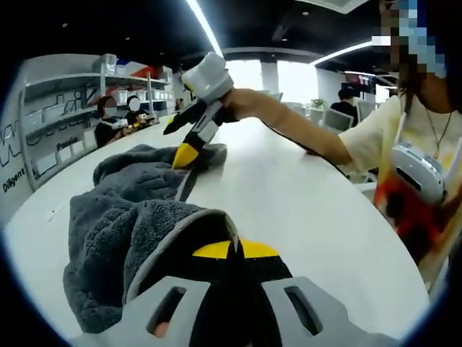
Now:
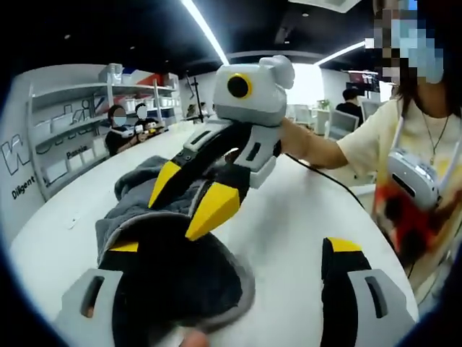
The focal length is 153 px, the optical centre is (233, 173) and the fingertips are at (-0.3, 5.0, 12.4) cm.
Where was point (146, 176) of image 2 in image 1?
[126, 160]
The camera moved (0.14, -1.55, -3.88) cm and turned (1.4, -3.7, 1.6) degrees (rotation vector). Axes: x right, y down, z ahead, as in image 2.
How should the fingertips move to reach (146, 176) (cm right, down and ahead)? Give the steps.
Match in image 1: (126, 160)
Lens distortion: too large to triangulate
Depth by eye ≈ 25.9 cm
Right of the camera ≈ -16.7 cm
Down from the camera ≈ 0.5 cm
From the fingertips = (right, down, depth) − fingertips = (-16.7, 0.5, 25.9) − (-0.3, 5.0, 12.4) = (-16.4, -4.5, 13.5) cm
Is that point where the fingertips would close? no
